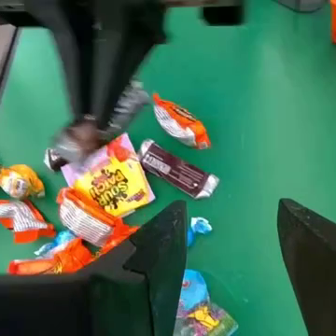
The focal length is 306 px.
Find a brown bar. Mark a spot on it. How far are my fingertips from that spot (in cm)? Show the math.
Where the fingertips would meet: pixel (231, 218), depth ≈ 10.9 cm
Brown bar: pixel (177, 168), depth ≈ 29.8 cm
Ahead = object depth - fingertip depth = 29.8 - 10.9 = 18.9 cm
Right of the fingertips ≈ -3.4 cm
Down from the fingertips ≈ -1.7 cm
Distance = √(ahead² + right² + down²) = √(18.9² + (-3.4)² + (-1.7)²) = 19.3 cm
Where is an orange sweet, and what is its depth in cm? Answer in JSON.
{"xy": [180, 118], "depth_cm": 30.8}
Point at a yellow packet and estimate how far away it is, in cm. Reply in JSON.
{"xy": [111, 182], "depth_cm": 29.8}
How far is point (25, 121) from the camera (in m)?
0.358
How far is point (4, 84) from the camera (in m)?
0.387
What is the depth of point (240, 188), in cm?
29.2
